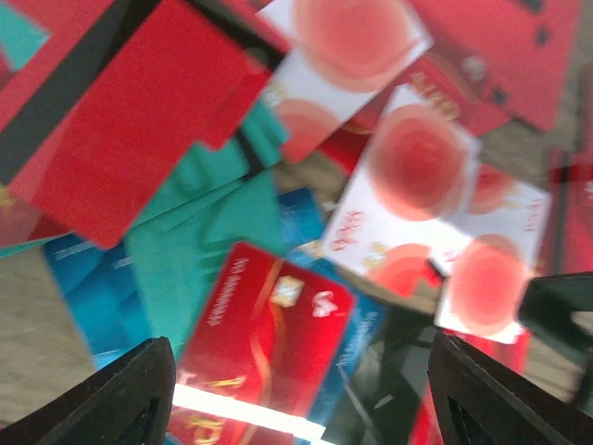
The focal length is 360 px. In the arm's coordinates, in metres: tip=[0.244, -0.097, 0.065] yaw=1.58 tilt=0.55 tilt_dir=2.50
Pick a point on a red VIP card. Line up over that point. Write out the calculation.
Red VIP card: pixel (102, 161)
Going straight down, the gripper lands at: (256, 313)
Error right in the image ≈ -0.053 m
Error up in the image ≈ 0.057 m
Image right, in the arm's axes = (cos(yaw), sin(yaw)) = (cos(1.58), sin(1.58)) = (-0.009, 1.000)
Image up, in the arm's axes = (-sin(yaw), cos(yaw)) = (-1.000, -0.009)
Move = error right · image right + error up · image up = -0.053 · (-0.009, 1.000) + 0.057 · (-1.000, -0.009) = (-0.057, -0.054) m
Target = tip + move = (0.244, -0.097) + (-0.057, -0.054) = (0.187, -0.151) m
Distance to move = √((-0.057)² + (-0.054)²) = 0.079 m
Lined up already (within 0.02 m)? 0.079 ≥ 0.02, so no
